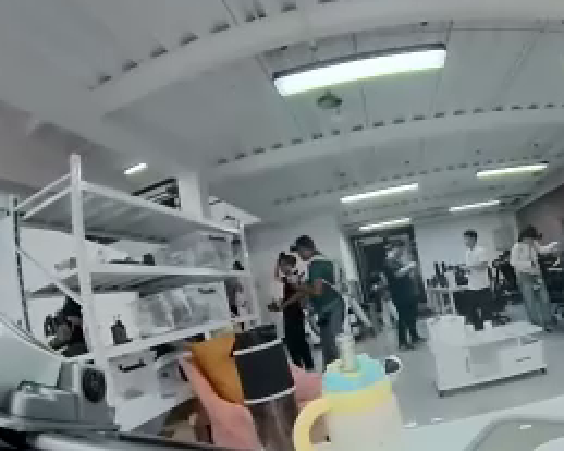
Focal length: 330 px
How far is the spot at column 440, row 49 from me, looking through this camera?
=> about 203.5 centimeters
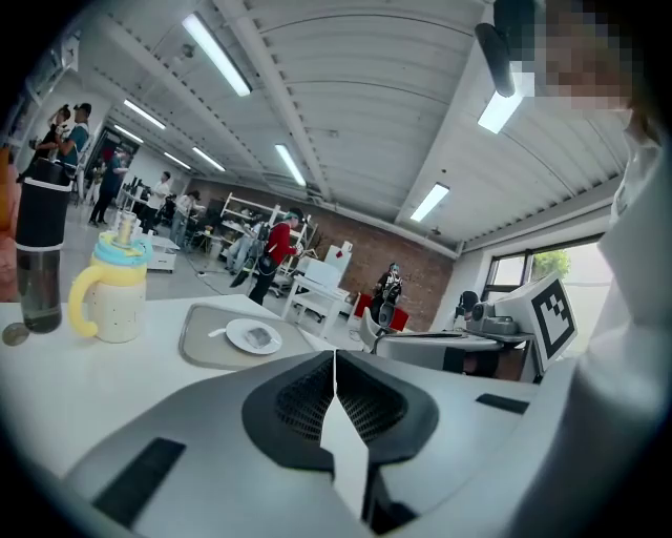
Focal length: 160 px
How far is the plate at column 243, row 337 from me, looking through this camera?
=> about 36.2 centimeters
